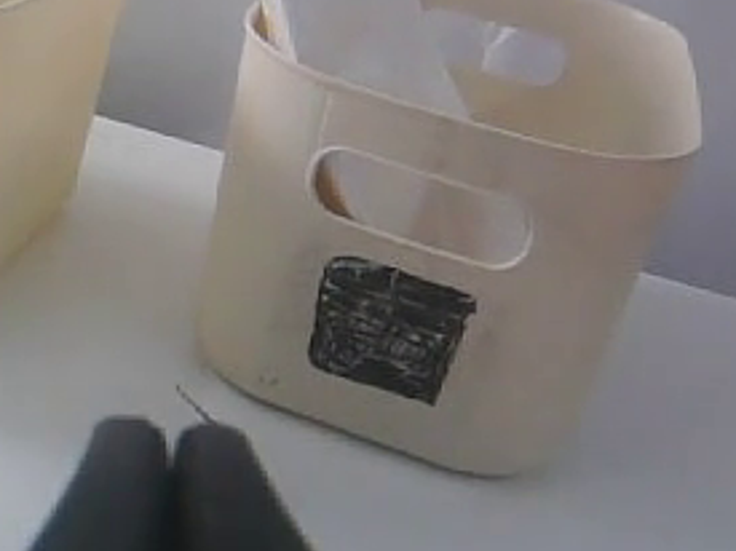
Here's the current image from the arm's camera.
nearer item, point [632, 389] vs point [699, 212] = Point [632, 389].
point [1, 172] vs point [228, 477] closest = Point [228, 477].
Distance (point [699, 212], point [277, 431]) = 38.7 cm.
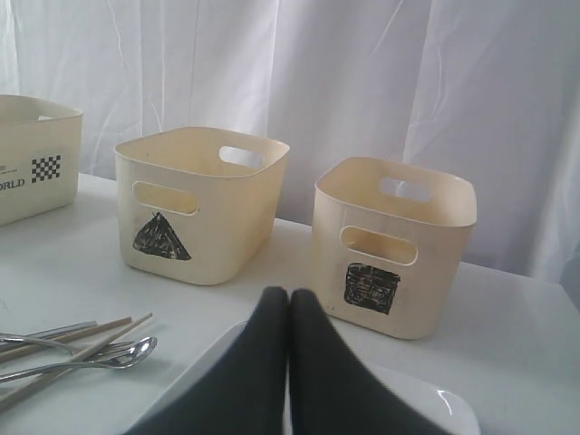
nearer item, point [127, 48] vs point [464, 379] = Point [464, 379].
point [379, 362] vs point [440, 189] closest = Point [379, 362].
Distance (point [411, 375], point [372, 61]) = 48.1 cm.
